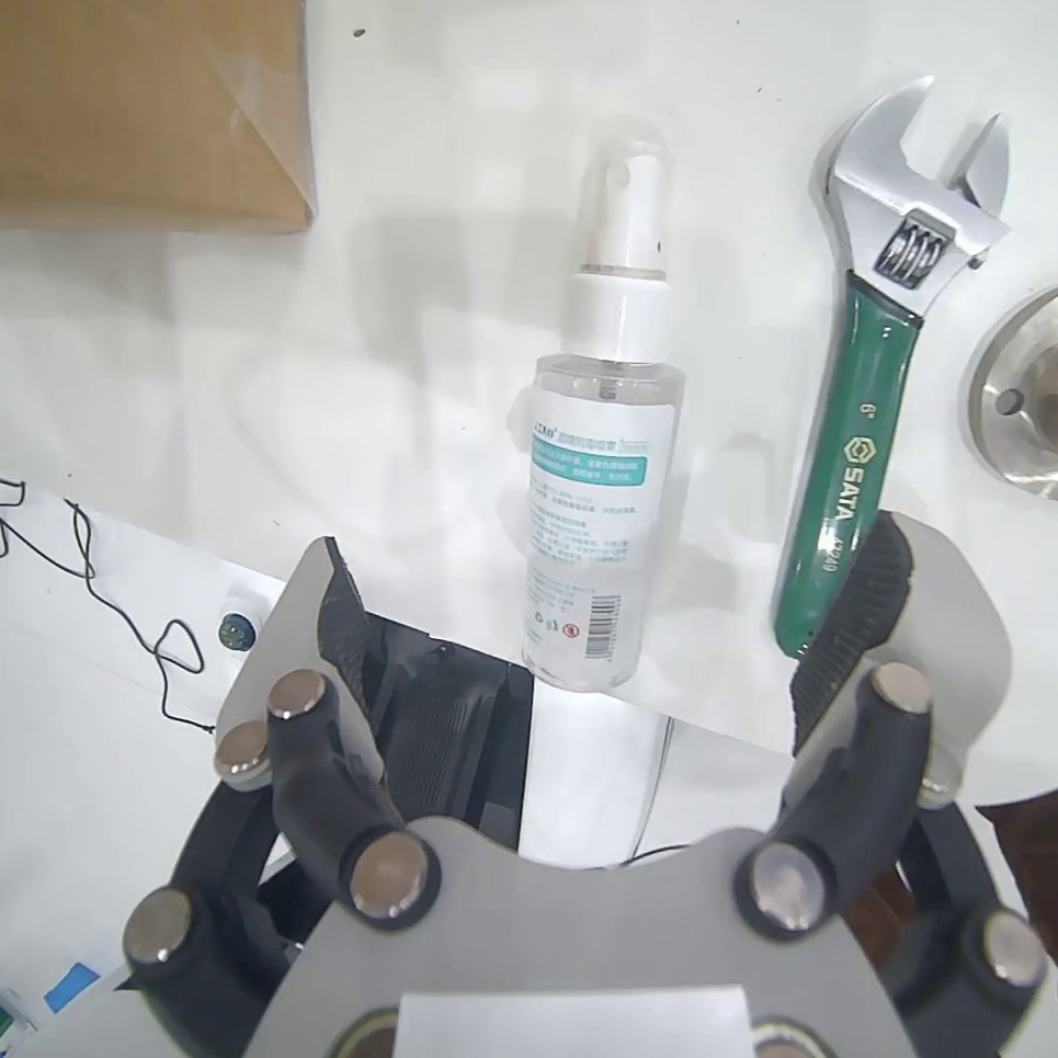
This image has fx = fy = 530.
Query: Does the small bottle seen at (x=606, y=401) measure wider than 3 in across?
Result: nope
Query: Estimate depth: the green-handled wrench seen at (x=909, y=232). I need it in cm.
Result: 11.9 cm
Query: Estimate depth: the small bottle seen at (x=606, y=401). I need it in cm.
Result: 12.6 cm
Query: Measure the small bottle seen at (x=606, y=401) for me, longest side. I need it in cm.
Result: 14.6 cm
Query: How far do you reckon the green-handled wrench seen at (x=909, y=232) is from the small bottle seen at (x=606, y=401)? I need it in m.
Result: 0.082 m
